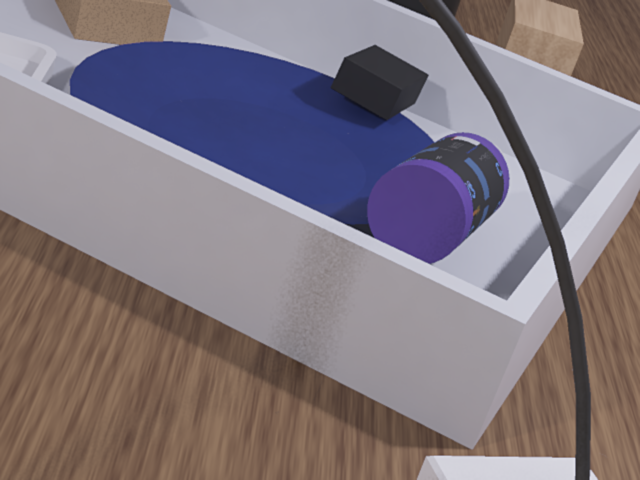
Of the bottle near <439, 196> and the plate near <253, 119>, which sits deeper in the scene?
plate
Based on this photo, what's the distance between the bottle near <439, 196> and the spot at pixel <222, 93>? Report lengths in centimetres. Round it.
27
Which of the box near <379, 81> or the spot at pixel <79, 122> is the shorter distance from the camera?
spot at pixel <79, 122>
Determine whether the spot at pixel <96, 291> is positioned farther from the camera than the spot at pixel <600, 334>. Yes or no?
no
